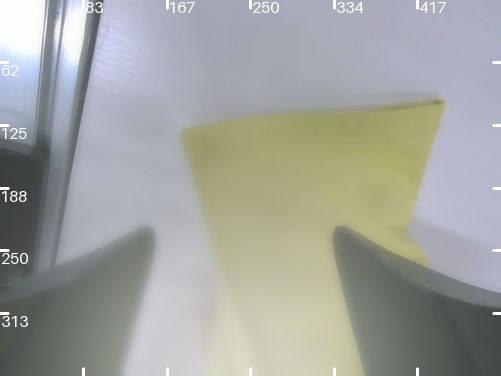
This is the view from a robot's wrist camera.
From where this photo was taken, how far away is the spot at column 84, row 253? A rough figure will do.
25 centimeters from the camera.
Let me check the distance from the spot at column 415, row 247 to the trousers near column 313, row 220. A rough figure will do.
About 12 centimeters apart.
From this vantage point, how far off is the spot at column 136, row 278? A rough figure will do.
Roughly 12 centimeters.
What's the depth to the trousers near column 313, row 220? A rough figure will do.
The camera is 26 centimeters from the trousers near column 313, row 220.
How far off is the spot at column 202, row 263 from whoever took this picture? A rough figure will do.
Approximately 27 centimeters.
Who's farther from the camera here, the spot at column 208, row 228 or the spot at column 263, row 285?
The spot at column 263, row 285, by depth.
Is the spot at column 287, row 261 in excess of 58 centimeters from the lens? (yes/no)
no
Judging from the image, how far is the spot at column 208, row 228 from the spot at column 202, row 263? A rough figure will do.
About 4 centimeters.
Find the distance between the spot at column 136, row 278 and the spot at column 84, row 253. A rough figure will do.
It comes to 15 centimeters.
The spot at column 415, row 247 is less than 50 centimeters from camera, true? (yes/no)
yes
